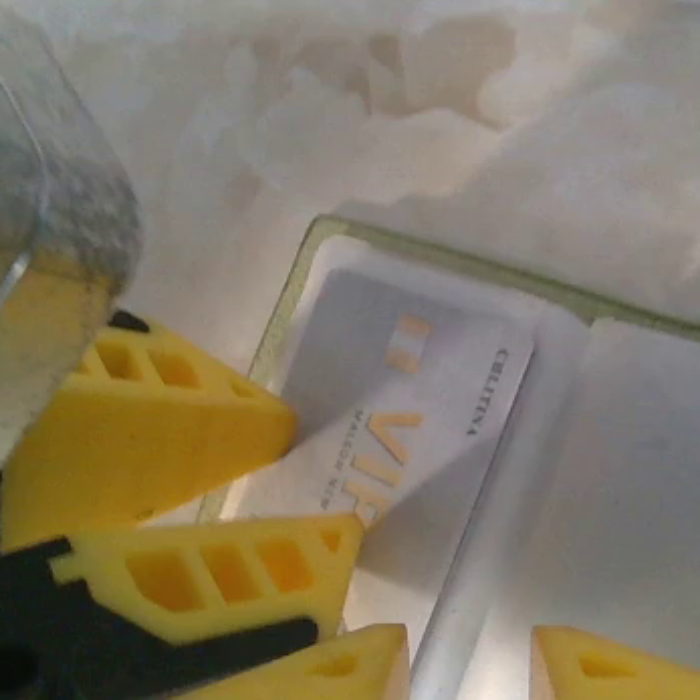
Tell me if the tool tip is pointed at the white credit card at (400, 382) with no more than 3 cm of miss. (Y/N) Y.
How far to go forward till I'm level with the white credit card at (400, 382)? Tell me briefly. That'd be 8 cm.
